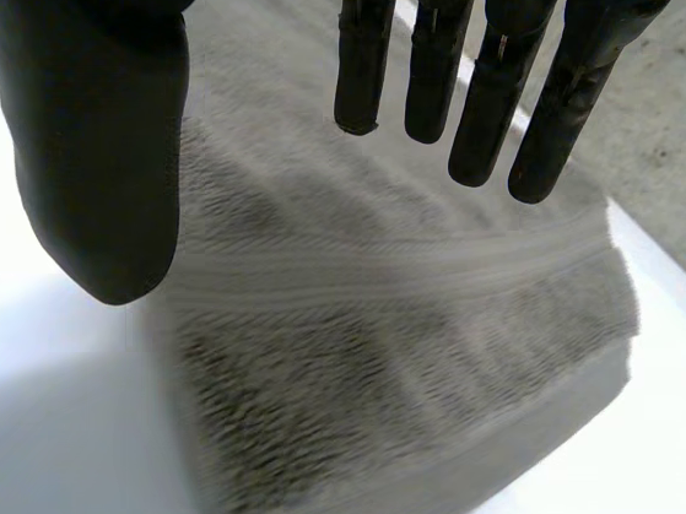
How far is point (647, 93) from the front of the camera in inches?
22.52

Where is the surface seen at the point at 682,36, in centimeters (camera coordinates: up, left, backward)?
(25.7, -39.5, -54.1)

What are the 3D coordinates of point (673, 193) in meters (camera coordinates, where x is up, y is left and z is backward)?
(0.078, -0.402, -0.571)

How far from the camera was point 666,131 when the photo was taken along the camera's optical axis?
565 mm

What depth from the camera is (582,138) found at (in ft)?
2.059

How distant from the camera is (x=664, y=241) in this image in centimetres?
58.4

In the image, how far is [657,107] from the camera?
1.863 feet

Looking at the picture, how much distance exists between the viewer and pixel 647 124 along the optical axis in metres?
0.577

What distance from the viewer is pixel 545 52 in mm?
640

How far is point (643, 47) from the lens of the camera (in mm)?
567

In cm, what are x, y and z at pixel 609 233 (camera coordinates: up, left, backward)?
(2.7, -30.3, -53.8)

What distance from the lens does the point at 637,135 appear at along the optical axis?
58.6 centimetres
